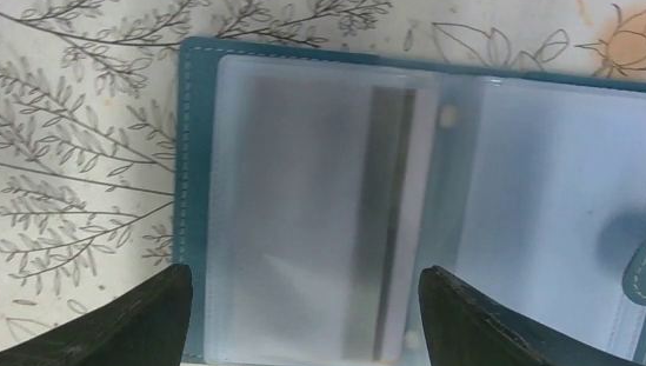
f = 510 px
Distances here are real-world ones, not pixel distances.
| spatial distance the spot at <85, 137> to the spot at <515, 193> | 13.6 cm |
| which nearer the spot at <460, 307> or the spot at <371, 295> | the spot at <460, 307> |
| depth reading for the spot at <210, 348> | 17.0 cm |
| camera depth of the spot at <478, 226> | 16.2 cm |
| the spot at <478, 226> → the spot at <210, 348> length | 9.8 cm |
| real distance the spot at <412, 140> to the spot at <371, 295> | 5.2 cm |
